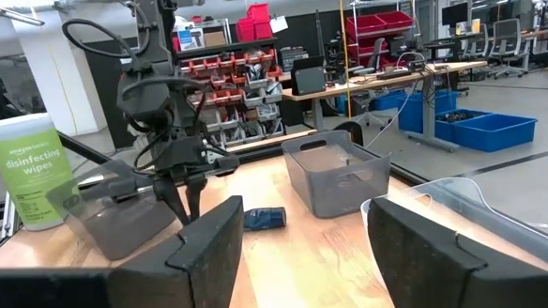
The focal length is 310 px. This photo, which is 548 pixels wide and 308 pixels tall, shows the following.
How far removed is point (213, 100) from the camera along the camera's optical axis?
7.488ft

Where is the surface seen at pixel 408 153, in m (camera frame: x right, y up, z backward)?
(1.248, 0.004, -2.812)

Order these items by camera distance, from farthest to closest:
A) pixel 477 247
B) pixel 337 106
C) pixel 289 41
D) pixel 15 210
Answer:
pixel 289 41 > pixel 337 106 > pixel 15 210 > pixel 477 247

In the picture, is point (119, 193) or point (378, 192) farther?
point (378, 192)

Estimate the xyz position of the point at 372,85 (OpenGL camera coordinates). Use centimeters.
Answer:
(74.6, 51.7, -231.5)

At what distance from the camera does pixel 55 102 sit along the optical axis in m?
3.908

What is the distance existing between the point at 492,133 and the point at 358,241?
8.788 feet

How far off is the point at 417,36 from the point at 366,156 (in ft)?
11.508

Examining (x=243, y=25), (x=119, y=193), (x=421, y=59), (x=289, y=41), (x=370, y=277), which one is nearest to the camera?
(x=370, y=277)

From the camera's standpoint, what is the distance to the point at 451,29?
13.574ft

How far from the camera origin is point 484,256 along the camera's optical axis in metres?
0.061

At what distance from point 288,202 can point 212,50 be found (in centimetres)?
185.9

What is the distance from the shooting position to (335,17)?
13.420ft

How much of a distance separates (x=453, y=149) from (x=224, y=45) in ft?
6.974

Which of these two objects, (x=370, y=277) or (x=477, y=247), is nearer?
(x=477, y=247)

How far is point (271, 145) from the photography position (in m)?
0.847

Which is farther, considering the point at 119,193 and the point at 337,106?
the point at 337,106

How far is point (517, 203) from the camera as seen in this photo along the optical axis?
1794 millimetres

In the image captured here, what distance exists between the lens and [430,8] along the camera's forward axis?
4317 mm

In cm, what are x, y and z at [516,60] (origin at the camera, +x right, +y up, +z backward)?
(374.4, 144.1, -465.0)

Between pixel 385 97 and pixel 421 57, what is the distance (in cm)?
90.4

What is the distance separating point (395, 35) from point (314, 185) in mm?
3669

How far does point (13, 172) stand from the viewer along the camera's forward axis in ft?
1.824
